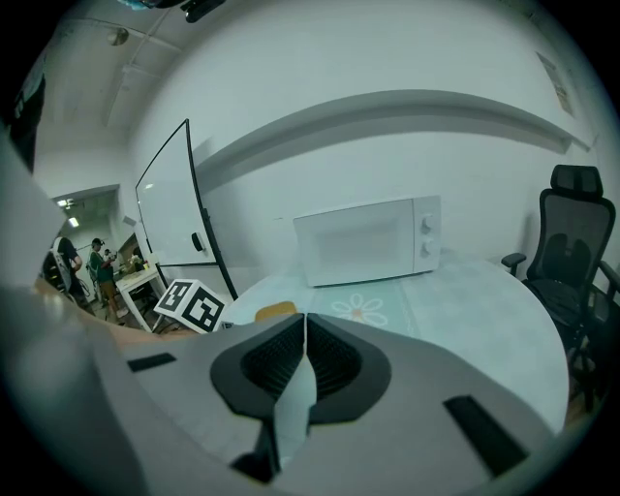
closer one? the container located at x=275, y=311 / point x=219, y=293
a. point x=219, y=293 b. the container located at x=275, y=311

b

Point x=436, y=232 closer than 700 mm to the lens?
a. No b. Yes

b

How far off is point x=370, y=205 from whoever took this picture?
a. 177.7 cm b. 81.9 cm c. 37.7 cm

c

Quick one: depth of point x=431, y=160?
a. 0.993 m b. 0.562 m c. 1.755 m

b

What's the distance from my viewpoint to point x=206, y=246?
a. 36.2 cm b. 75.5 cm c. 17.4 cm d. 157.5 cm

b

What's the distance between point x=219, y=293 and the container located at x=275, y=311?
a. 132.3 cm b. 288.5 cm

a

